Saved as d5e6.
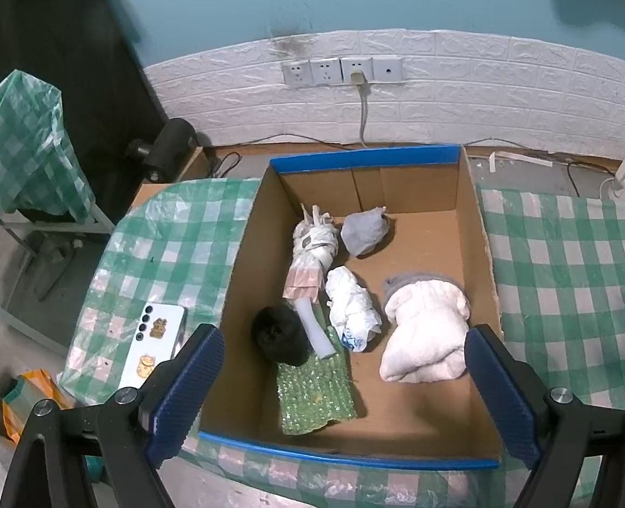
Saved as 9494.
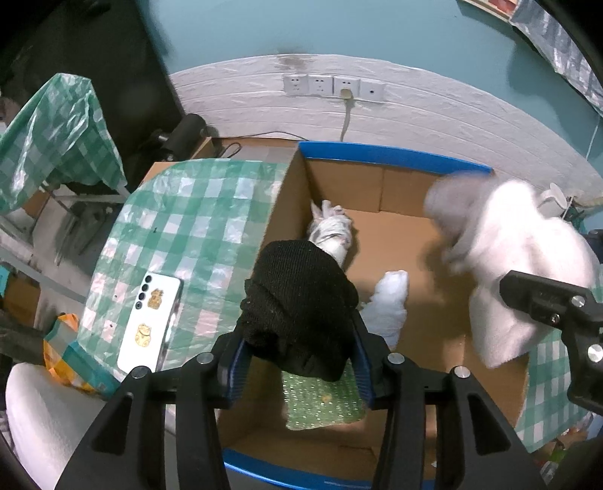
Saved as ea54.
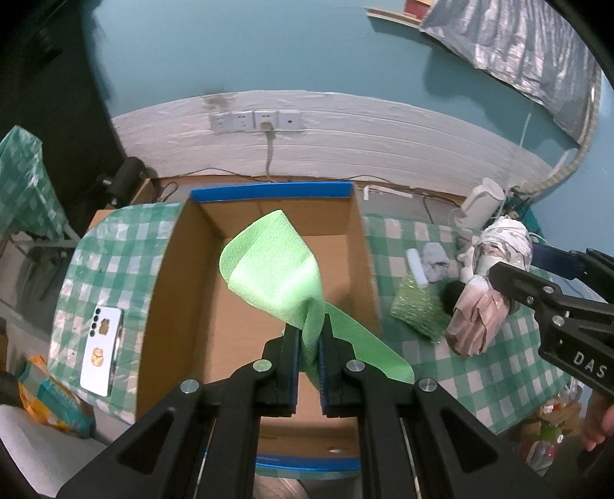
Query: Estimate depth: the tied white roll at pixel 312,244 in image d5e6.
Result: Depth: 14.6 inches.
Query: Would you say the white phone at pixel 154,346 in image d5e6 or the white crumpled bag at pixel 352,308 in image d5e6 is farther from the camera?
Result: The white phone is farther.
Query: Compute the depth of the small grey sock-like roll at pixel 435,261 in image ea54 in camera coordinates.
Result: Its depth is about 12.8 inches.
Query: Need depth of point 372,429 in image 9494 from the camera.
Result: Somewhere near 7.3 inches.
